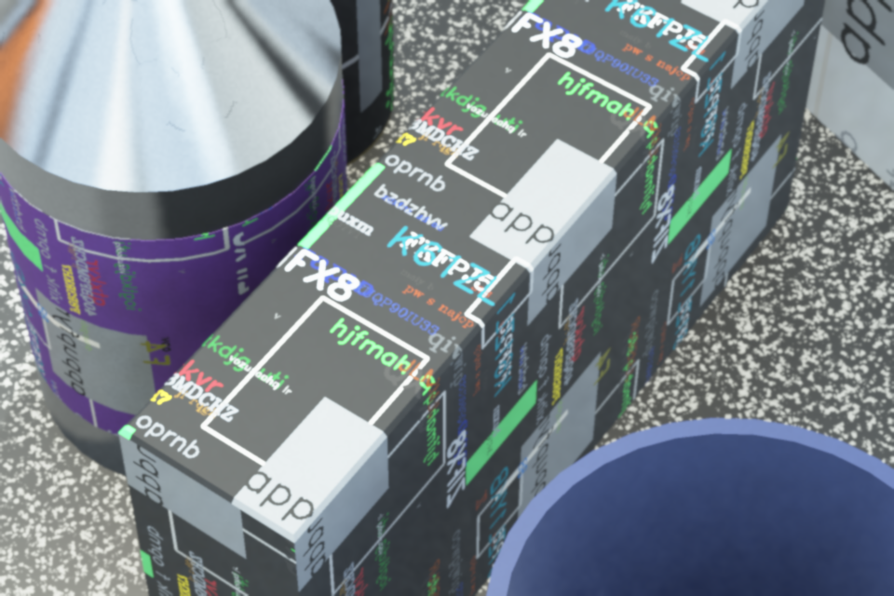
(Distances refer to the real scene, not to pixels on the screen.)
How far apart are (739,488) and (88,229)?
0.124 m

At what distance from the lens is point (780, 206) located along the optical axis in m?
0.536

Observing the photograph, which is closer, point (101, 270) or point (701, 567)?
point (701, 567)

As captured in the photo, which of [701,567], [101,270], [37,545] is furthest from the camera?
[37,545]

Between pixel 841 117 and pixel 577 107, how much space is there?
0.126m

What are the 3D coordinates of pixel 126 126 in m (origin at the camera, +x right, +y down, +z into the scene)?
(-0.055, -0.029, 0.421)

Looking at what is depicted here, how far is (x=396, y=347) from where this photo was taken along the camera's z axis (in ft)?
1.340

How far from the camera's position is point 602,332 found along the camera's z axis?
1.544ft

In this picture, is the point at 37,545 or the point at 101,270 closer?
the point at 101,270

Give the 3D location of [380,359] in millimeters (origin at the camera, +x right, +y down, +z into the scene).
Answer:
(-11, 10, 407)

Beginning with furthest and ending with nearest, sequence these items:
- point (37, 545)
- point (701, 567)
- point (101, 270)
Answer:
point (37, 545)
point (101, 270)
point (701, 567)

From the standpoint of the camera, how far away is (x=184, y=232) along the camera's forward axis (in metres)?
0.433

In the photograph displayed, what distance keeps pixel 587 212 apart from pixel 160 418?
0.277 feet

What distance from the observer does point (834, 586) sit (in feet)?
1.342

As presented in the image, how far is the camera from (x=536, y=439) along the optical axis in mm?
467

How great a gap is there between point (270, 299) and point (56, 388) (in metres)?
0.092

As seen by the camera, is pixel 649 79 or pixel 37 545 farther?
pixel 37 545

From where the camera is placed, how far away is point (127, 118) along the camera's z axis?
0.420m

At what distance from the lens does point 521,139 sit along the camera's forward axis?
436 mm

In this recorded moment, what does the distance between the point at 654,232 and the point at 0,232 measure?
15.5 centimetres

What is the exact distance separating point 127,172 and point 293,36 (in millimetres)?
39

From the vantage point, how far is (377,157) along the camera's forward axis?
1.810ft

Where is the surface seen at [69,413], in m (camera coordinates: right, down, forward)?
(-0.076, 0.023, 0.494)
